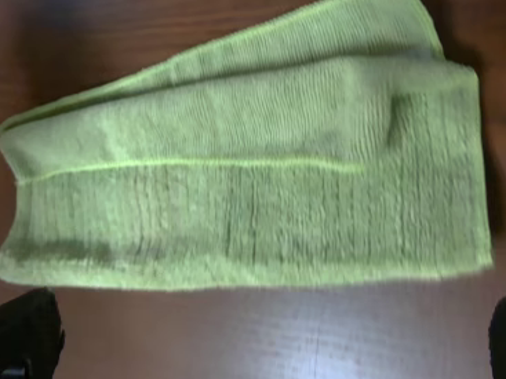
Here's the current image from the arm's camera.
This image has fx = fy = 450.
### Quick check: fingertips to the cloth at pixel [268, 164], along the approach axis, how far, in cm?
13.4

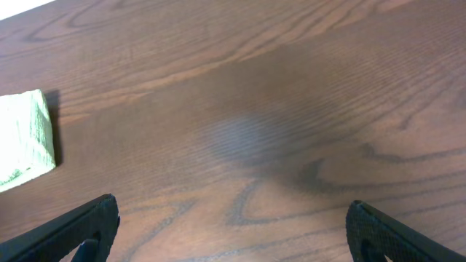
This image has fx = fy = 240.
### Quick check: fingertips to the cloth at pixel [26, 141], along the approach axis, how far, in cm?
21.3

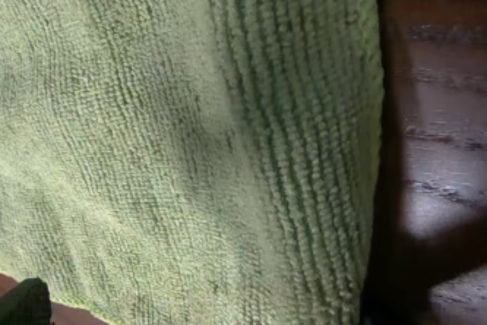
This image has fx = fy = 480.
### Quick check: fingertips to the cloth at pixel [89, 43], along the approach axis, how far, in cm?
3.9

